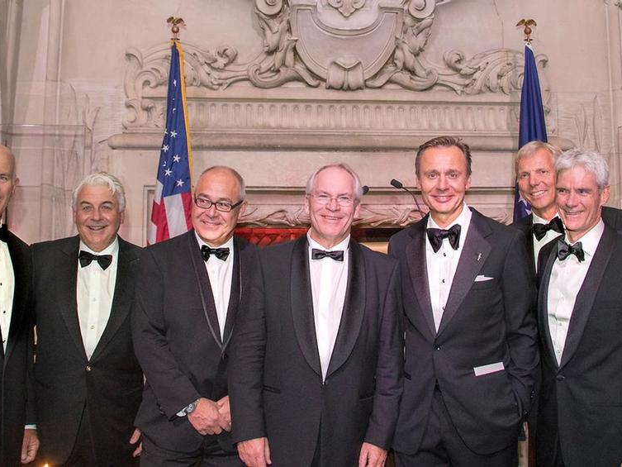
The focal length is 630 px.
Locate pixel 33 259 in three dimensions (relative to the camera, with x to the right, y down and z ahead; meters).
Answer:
(-1.30, 0.12, 2.92)

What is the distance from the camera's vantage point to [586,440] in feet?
8.52

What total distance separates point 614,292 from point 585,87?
3573 millimetres

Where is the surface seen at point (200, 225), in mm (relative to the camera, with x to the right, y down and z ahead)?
(-471, -35, 2679)

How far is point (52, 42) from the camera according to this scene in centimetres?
496

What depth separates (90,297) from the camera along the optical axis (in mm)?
2902

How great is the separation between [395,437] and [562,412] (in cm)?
70

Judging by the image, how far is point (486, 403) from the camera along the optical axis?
8.02 ft

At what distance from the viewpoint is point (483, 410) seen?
2441 millimetres

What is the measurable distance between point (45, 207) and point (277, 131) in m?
1.91

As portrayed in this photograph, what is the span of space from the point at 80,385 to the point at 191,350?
58cm

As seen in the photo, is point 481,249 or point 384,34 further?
point 384,34

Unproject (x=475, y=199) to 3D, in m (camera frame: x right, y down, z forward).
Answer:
(1.39, -0.29, 5.46)

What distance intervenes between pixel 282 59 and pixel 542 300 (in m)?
3.22

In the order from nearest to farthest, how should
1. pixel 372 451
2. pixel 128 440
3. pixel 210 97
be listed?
1. pixel 372 451
2. pixel 128 440
3. pixel 210 97

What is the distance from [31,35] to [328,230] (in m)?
3.72

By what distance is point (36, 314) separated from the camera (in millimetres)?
2829

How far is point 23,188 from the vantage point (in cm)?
474

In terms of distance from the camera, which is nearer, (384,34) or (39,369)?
(39,369)

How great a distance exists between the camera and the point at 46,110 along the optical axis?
4.91m

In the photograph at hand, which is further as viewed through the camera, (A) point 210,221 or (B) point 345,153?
(B) point 345,153

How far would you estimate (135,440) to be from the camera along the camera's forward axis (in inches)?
112

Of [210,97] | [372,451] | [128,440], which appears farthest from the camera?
[210,97]
